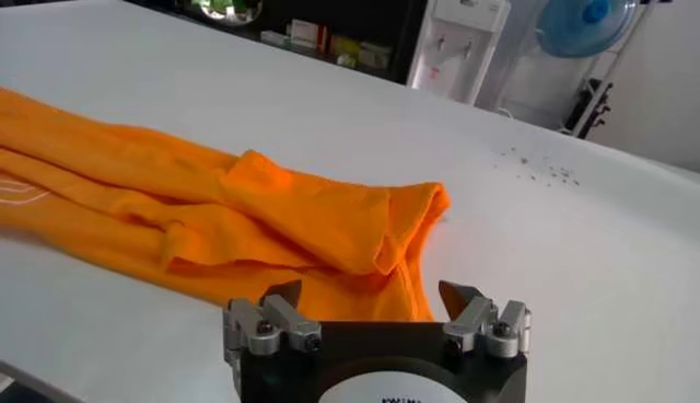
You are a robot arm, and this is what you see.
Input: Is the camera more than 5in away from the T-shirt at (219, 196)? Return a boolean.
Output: True
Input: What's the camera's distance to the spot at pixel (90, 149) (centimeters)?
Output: Approximately 32.1cm.
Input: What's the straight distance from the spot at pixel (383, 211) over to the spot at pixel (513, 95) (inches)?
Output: ~67.8in
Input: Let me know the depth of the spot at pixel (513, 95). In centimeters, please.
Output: That's 175.3cm.
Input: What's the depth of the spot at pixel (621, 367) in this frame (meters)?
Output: About 0.262m from the camera.
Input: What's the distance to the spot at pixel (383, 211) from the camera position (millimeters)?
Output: Estimated at 299mm.
